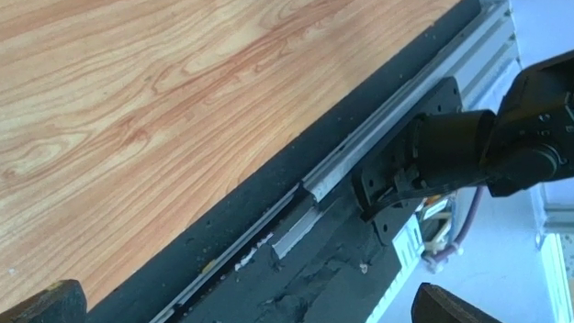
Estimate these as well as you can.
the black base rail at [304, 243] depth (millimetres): 403
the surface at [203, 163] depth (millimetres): 337
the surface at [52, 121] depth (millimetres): 266
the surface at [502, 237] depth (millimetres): 687
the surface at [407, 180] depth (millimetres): 493
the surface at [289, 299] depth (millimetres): 384
